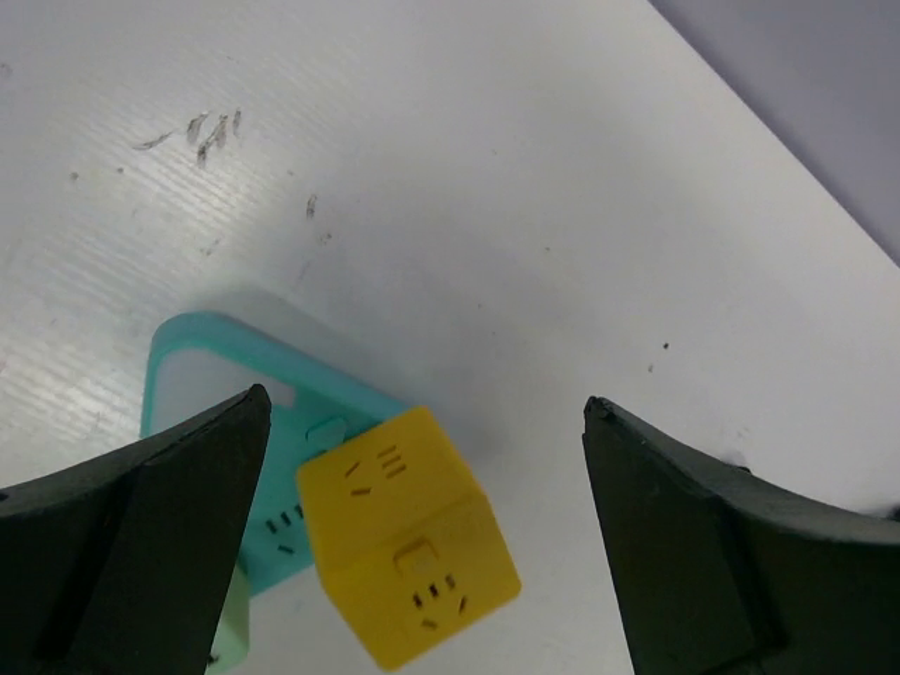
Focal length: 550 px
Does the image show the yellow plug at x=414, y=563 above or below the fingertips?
below
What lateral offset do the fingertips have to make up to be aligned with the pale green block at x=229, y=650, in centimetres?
left: 6.8
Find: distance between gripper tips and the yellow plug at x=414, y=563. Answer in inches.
2.4
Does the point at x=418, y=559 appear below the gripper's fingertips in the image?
yes
